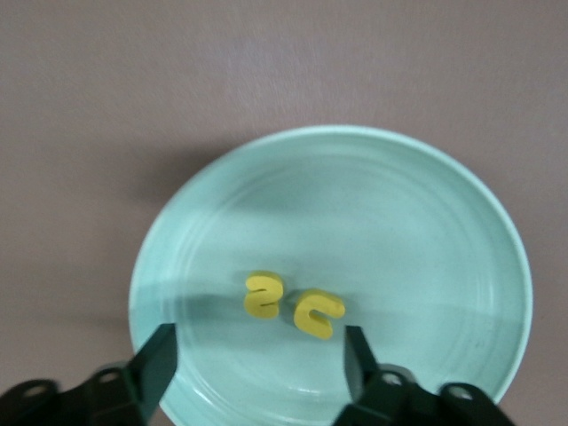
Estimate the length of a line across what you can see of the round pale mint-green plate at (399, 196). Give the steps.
Real span ≈ 18.9 cm
Opposite edges: (132, 276), (531, 276)
Span in pixels = 531 - 132 = 399 px
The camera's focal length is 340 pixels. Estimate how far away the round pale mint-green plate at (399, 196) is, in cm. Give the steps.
Depth = focal length × real span / span in pixels = 340 × 18.9 / 399 = 16.1 cm
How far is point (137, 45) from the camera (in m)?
0.16
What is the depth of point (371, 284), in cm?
18.8
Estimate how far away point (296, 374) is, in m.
0.20
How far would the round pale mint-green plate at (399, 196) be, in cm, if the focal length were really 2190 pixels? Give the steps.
Depth = focal length × real span / span in pixels = 2190 × 18.9 / 399 = 103.7 cm
